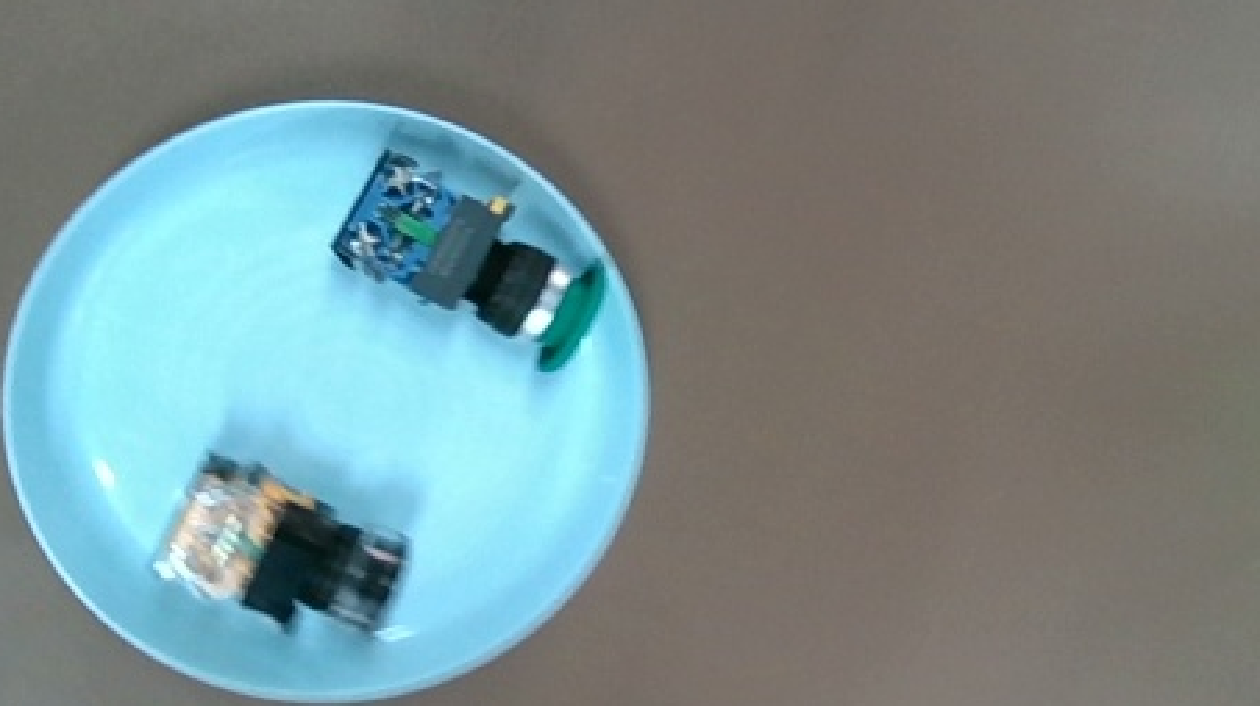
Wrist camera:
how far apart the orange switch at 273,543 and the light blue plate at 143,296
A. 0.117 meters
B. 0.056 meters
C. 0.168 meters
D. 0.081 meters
D
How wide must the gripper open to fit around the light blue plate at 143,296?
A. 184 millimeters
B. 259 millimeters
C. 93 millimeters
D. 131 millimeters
A
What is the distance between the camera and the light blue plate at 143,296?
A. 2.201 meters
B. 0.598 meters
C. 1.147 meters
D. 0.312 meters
D
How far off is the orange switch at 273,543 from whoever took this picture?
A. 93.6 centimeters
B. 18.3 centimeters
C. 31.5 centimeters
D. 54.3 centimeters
C
